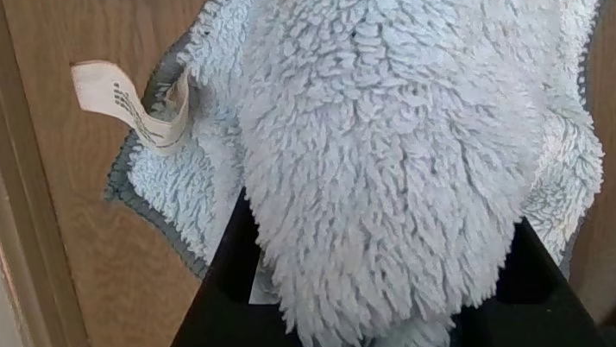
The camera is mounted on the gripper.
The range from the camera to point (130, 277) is 22 in.
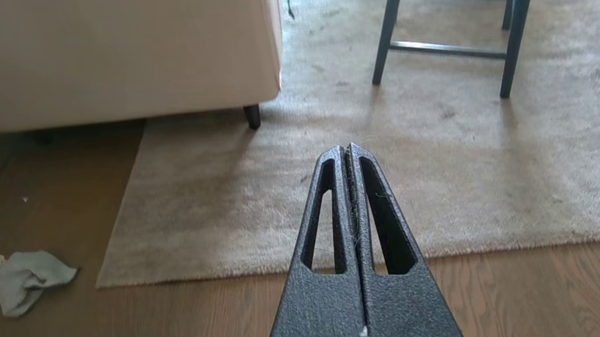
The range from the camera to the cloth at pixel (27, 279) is 32 in.
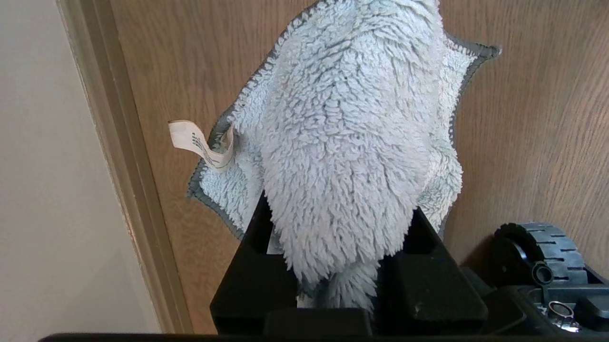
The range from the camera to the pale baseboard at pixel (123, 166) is 17 in.
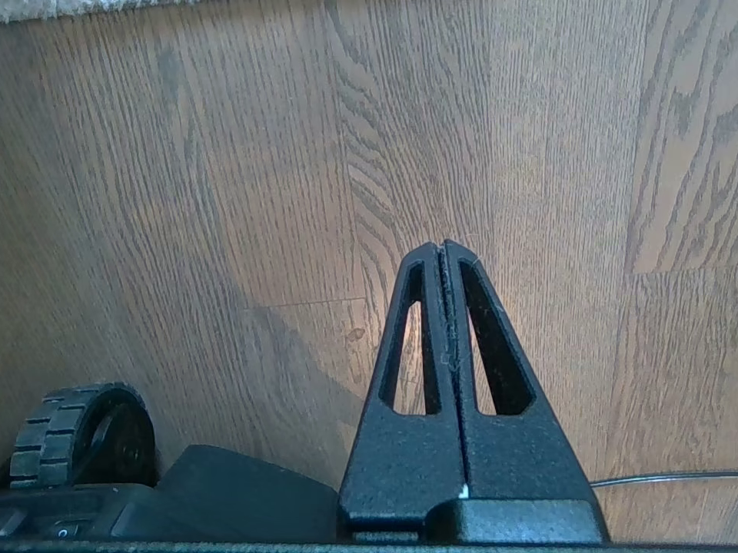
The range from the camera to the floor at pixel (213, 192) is 18 in.
